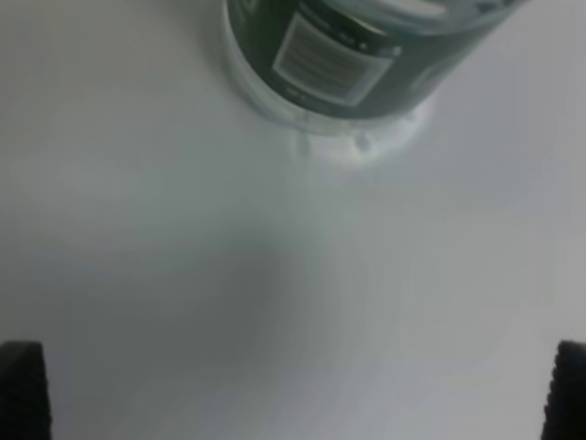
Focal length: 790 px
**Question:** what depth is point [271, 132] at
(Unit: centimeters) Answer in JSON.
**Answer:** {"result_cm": 21.2}

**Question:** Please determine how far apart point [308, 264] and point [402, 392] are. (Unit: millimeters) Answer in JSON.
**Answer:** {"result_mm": 41}

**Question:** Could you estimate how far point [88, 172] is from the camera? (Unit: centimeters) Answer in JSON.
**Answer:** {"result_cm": 20.2}

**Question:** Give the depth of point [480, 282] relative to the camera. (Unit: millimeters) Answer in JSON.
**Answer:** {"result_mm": 214}

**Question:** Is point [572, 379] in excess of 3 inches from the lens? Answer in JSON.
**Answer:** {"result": true}

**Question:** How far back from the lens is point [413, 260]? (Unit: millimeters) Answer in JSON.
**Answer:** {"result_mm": 212}

